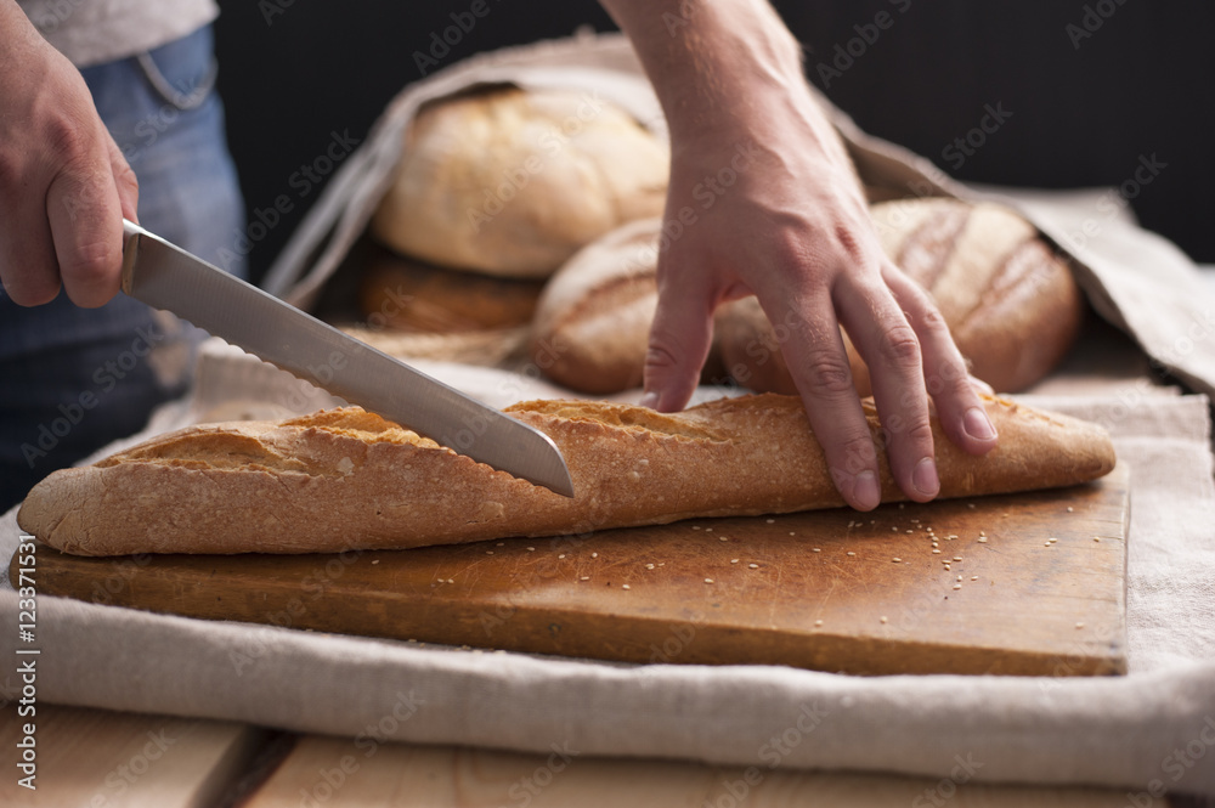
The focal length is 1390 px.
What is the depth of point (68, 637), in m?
0.48
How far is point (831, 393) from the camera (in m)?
0.55
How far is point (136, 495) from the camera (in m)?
0.53
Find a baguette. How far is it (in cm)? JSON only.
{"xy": [478, 504], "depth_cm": 53.5}
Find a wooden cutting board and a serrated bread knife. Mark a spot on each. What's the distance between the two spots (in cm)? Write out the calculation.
Wooden cutting board: pixel (708, 589), depth ≈ 51.2 cm
Serrated bread knife: pixel (334, 359), depth ≈ 51.2 cm
Offset across the image ≈ 16.2 cm
Depth offset = 51.2 − 51.2 = 0.0 cm
Total distance = √(offset across the image² + depth offset²) = √(16.2² + 0.0²) = 16.2 cm
